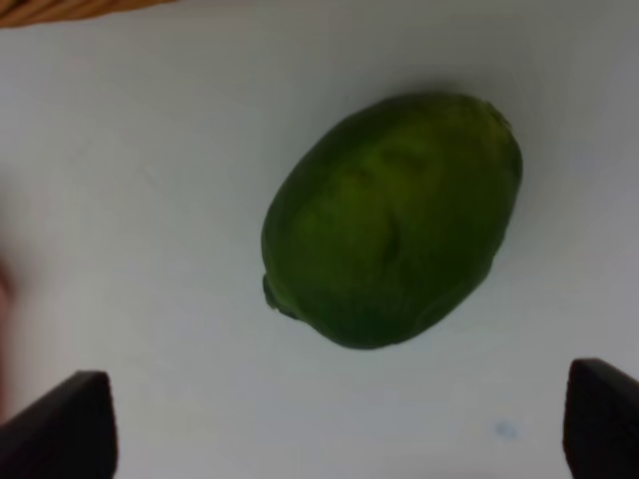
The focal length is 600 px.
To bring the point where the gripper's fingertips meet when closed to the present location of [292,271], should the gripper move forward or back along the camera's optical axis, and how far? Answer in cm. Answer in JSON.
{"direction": "forward", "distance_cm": 5.3}

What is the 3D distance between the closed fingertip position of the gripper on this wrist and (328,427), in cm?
12.8

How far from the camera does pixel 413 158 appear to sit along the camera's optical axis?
0.17 m

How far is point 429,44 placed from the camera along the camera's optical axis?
211mm

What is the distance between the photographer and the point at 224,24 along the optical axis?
0.22 m

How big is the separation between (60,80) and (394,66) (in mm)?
127

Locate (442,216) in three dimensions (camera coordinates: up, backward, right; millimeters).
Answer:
(8, -166, 34)

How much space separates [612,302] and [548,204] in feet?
0.14

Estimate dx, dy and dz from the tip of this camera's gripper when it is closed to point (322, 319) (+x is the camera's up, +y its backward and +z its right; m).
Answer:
(0.009, -0.055, -0.003)

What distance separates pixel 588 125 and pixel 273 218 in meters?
0.11

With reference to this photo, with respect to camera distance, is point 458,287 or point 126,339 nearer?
point 458,287

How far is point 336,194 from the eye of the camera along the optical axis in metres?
0.17

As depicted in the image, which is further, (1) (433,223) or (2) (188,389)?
(2) (188,389)

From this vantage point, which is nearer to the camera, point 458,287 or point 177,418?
point 458,287

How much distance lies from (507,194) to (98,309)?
16.6cm

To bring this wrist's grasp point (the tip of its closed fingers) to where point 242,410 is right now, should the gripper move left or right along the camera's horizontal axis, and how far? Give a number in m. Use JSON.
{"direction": "left", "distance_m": 0.035}

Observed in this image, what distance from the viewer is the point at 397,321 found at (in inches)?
6.77

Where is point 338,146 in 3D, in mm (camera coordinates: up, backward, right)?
(29, -178, 6)

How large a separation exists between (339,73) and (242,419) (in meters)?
0.14

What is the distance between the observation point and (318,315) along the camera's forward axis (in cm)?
17.4

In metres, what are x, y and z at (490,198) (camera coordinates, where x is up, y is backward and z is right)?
(0.013, -0.173, 0.049)

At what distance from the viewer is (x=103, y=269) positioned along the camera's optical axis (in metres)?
0.24

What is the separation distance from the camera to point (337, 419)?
9.40 inches

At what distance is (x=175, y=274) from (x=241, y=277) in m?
0.03

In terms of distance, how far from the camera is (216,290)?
0.24m
